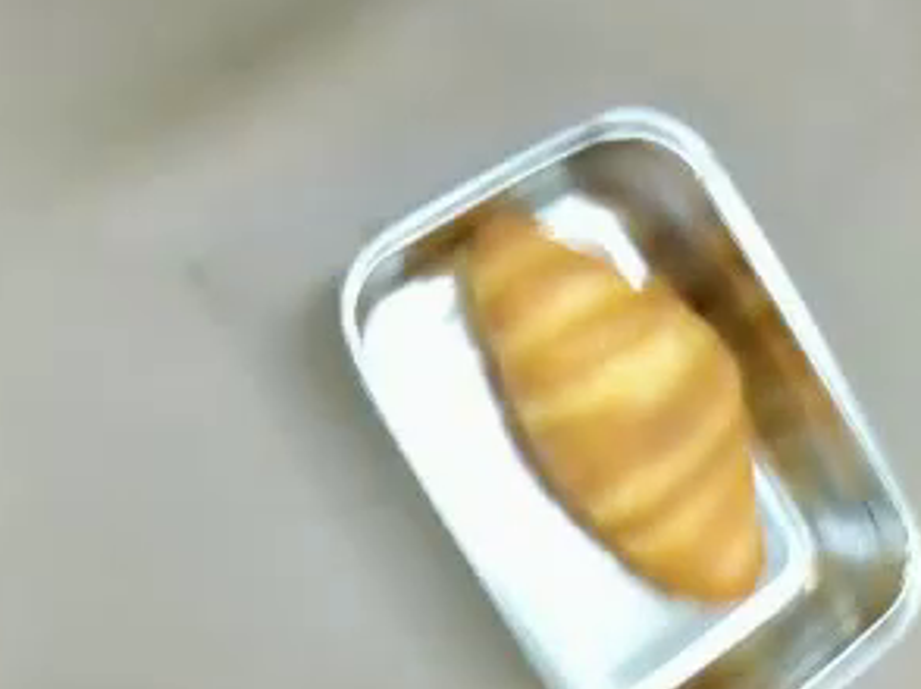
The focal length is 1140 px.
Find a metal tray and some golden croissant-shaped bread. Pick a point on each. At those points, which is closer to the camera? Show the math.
Metal tray: at (671, 687), depth ≈ 37.6 cm
Golden croissant-shaped bread: at (624, 389), depth ≈ 34.0 cm
Depths: 34.0 < 37.6
Closer: golden croissant-shaped bread
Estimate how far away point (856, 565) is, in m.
0.358
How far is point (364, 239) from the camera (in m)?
0.368
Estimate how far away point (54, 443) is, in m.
0.348
